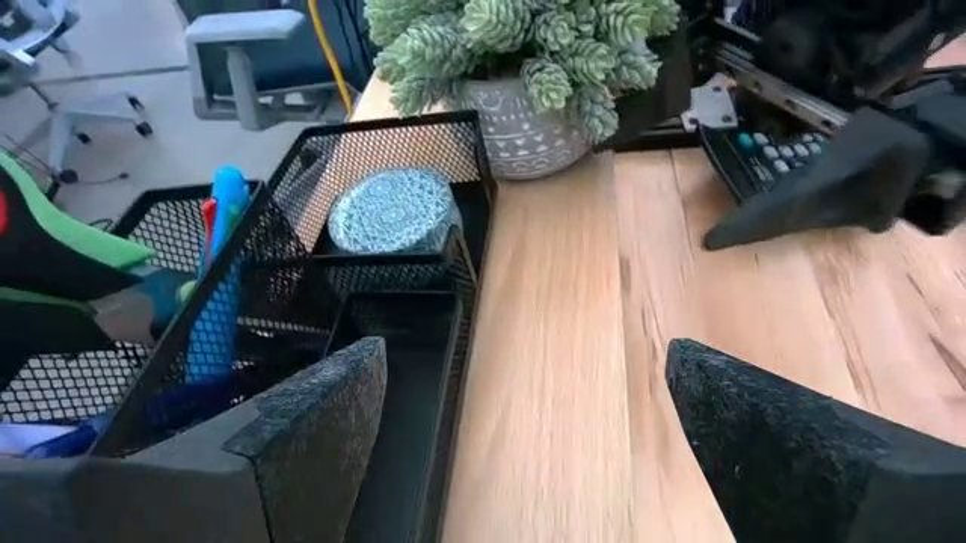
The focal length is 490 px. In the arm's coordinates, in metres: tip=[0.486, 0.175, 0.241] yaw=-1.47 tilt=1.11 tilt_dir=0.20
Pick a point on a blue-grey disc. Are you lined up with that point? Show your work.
Blue-grey disc: pixel (390, 211)
Spot straight below the gripper: (566, 501)
Offset right in the picture ≈ -0.065 m
Offset up in the picture ≈ 0.119 m
Picture right, in the arm's axes = (cos(yaw), sin(yaw)) = (cos(-1.47), sin(-1.47)) = (0.101, -0.995)
Picture up, in the arm's axes = (-sin(yaw), cos(yaw)) = (0.995, 0.101)
Move = offset right · picture right + offset up · picture up = -0.065 · (0.101, -0.995) + 0.119 · (0.995, 0.101) = (0.112, 0.077) m
Target = tip + move = (0.486, 0.175) + (0.112, 0.077) = (0.598, 0.252) m
Length of the move = √(0.112² + 0.077²) = 0.136 m
Lined up (within 0.02 m)? 0.136 ≥ 0.02, so no
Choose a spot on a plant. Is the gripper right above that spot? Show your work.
Plant: pixel (527, 44)
Spot straight below the gripper: (566, 501)
Offset right in the picture ≈ 0.009 m, ignoring height (the point only appears left of the landing spot because of the viewpoint)
Offset up in the picture ≈ 0.190 m
Picture right, in the arm's axes = (cos(yaw), sin(yaw)) = (cos(-1.47), sin(-1.47)) = (0.101, -0.995)
Picture up, in the arm's axes = (-sin(yaw), cos(yaw)) = (0.995, 0.101)
Move = offset right · picture right + offset up · picture up = 0.009 · (0.101, -0.995) + 0.190 · (0.995, 0.101) = (0.190, 0.010) m
Target = tip + move = (0.486, 0.175) + (0.190, 0.010) = (0.676, 0.185) m
Length of the move = √(0.190² + 0.010²) = 0.190 m
Lined up (within 0.02 m)? 0.190 ≥ 0.02, so no
